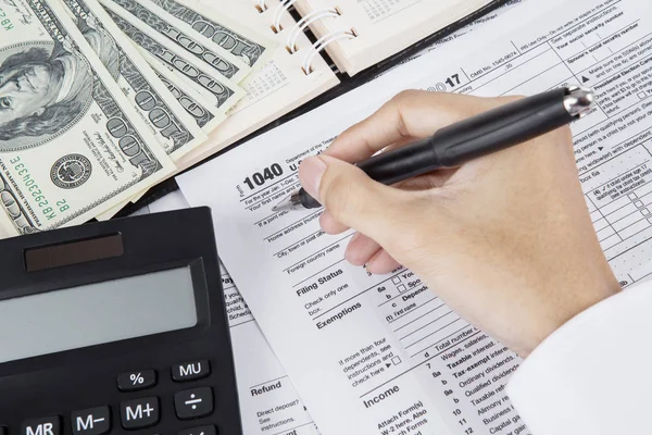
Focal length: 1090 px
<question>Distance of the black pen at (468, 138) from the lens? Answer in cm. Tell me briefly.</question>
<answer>The z-distance from the camera to the black pen at (468, 138) is 44 centimetres.</answer>
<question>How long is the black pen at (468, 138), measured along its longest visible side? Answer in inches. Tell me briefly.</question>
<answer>The true length of the black pen at (468, 138), not its pixel size, is 5 inches.</answer>
